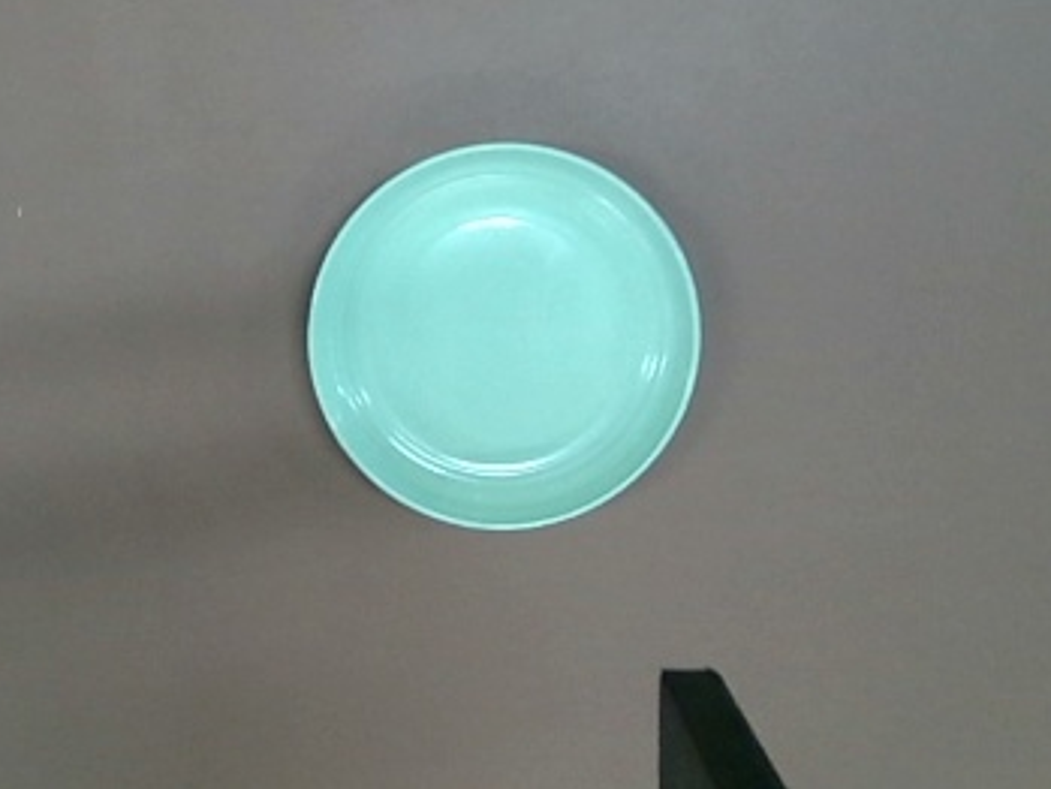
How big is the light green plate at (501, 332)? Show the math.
Physical size ~ 19.9 cm
Opposite edges: (308, 337), (700, 337)
Apparent size = 700 - 308 = 392 px
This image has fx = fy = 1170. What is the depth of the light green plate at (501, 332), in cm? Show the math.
Depth = focal length * physical size / apparent size = 1170 * 19.9 / 392 = 59.4 cm
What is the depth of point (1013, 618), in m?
0.625
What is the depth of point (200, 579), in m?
0.631
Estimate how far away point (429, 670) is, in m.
0.634
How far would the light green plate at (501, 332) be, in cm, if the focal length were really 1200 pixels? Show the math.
Depth = focal length * physical size / apparent size = 1200 * 19.9 / 392 = 60.9 cm
